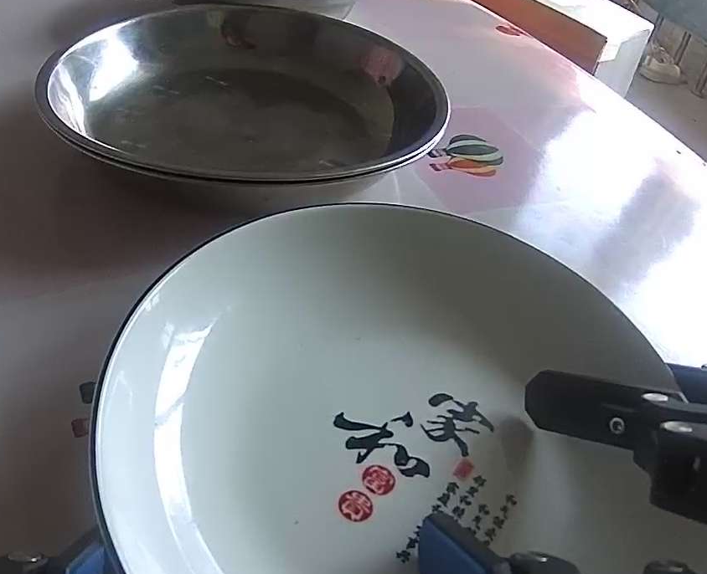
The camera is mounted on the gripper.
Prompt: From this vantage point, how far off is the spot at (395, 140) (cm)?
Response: It's 30.3 centimetres away.

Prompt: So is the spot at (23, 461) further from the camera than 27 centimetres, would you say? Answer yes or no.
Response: no

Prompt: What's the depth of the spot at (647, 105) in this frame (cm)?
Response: Approximately 194.1 centimetres.

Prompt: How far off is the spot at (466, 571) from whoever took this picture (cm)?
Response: Close to 10.6 centimetres.

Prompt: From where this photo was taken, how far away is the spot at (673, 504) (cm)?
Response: 12.9 centimetres from the camera.

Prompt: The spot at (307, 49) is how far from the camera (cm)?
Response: I'd say 34.6 centimetres.

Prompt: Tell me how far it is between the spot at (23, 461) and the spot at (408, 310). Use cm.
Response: The distance is about 13.2 centimetres.

